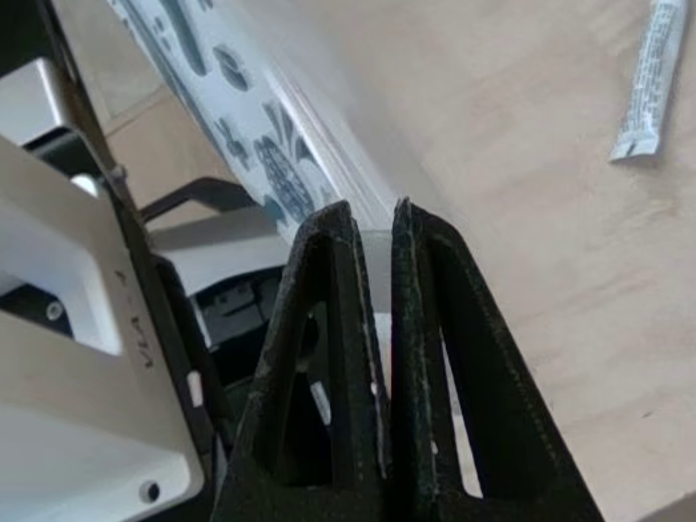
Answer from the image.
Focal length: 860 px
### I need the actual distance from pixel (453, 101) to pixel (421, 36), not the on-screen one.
Just about 3.2 cm.

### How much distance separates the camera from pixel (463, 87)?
Looks like 32.6 cm.

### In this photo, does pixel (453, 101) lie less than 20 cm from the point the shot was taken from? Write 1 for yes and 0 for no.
0

